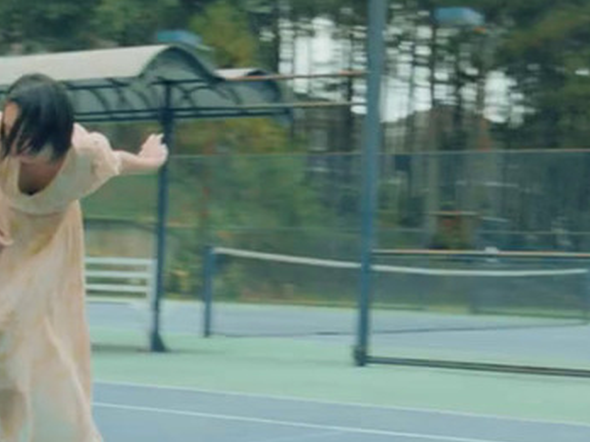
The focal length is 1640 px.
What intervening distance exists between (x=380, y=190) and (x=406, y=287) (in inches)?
90.2

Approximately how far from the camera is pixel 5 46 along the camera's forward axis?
101ft

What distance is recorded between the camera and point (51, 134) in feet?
17.9

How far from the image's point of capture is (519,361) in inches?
554

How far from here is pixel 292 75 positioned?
12433 millimetres

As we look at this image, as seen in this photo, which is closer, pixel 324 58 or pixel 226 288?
pixel 226 288

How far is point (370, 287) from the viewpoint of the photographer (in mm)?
12967

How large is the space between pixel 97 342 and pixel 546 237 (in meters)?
10.0

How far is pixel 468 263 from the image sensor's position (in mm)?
20965

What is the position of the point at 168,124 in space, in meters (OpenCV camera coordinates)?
(-1.07, -0.81, 13.80)

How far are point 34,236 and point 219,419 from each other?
10.2 ft

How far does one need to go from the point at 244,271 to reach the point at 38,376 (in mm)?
16800

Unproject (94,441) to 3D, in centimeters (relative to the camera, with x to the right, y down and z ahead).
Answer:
(-71, 78, 572)

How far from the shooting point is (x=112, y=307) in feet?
74.3

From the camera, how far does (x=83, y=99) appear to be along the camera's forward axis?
13927 mm

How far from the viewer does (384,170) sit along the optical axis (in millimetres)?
23685

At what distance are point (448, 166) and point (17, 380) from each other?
1845 cm

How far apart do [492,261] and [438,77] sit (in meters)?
15.4

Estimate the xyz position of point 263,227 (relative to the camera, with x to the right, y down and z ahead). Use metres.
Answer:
(-0.45, 0.10, 22.63)
